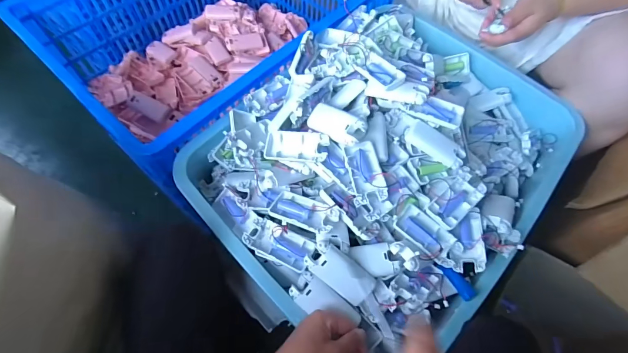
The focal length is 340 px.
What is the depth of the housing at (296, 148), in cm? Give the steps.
Endpoints: (265, 141), (329, 144)
True span ≈ 9.4 cm
Span in the image = √((329 - 265)² + (144 - 141)²) = 64 px
Depth = focal length × true span / span in the image = 340 × 9.4 / 64 = 49.9 cm
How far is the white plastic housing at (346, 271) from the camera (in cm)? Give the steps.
Endpoints: (320, 253), (371, 293)
True span ≈ 8.3 cm
Span in the image = √((371 - 320)² + (293 - 253)²) = 65 px
Depth = focal length × true span / span in the image = 340 × 8.3 / 65 = 43.4 cm
